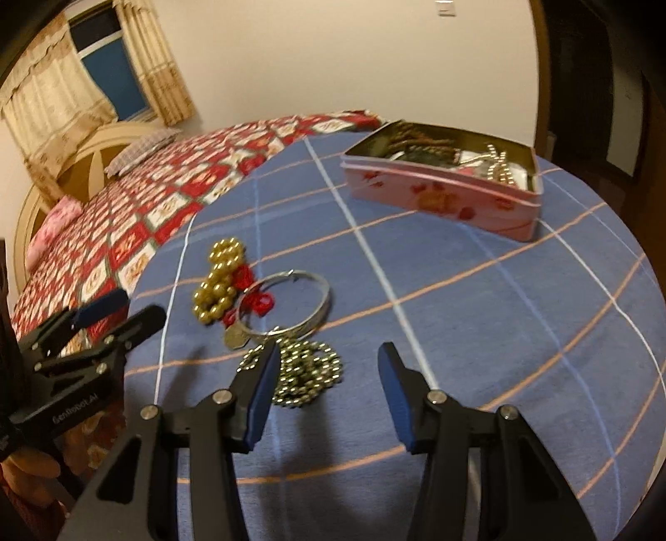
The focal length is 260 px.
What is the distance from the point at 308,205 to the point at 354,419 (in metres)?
0.219

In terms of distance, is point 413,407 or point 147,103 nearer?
point 413,407

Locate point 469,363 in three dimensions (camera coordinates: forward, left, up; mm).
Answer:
(125, -83, -46)

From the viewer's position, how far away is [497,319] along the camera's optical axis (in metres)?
0.137

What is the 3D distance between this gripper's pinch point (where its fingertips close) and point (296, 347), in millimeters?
28

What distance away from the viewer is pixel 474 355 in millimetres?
128

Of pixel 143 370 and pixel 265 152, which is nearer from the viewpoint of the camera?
pixel 143 370

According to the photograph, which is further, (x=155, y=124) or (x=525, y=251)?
(x=155, y=124)

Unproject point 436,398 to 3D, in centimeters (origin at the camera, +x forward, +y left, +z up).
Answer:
(7.4, -3.7, -3.8)

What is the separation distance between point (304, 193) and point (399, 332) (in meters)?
0.205

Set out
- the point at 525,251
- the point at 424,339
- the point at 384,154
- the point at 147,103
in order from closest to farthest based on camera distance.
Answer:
the point at 424,339 → the point at 525,251 → the point at 384,154 → the point at 147,103

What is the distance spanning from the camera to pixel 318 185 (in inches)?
11.57

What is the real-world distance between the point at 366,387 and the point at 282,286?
0.103 meters

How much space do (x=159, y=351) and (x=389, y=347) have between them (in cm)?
17.7

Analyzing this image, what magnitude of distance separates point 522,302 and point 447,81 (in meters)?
1.363

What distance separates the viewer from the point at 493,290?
0.497ft

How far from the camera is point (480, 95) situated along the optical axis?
0.822 m

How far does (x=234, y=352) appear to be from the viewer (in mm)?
168

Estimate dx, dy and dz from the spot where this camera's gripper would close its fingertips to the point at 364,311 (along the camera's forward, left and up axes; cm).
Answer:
(3.9, -2.5, 1.9)

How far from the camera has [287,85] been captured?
1.405 m

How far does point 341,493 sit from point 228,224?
0.902ft

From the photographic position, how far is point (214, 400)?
0.072m

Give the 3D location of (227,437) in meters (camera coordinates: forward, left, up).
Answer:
(0.063, 0.030, -0.046)

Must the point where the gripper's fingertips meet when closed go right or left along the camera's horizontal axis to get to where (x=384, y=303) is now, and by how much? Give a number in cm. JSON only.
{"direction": "right", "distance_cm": 3.8}

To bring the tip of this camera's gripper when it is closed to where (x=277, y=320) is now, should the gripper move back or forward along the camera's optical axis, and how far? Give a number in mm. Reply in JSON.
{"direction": "forward", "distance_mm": 50}

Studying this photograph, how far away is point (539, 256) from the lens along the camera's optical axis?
15.7cm

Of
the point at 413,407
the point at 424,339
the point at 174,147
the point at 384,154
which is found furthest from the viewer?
the point at 174,147
